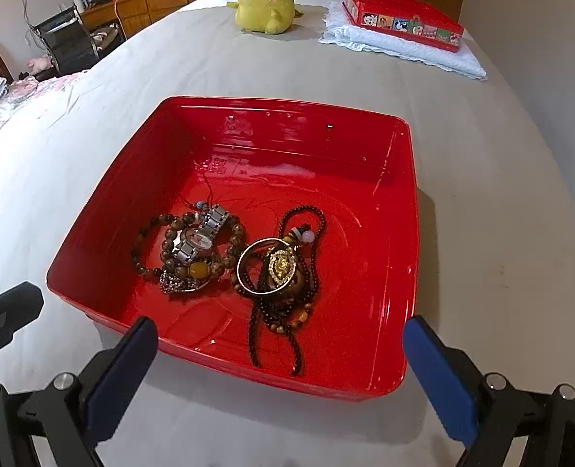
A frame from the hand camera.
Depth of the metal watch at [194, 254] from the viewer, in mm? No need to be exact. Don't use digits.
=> Two hundred twenty-nine millimetres
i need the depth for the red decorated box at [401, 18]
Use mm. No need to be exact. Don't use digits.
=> Four hundred sixty-six millimetres
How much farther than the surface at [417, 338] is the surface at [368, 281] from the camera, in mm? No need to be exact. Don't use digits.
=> One hundred forty millimetres
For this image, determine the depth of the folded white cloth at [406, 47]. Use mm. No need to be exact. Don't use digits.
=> Four hundred seventy millimetres
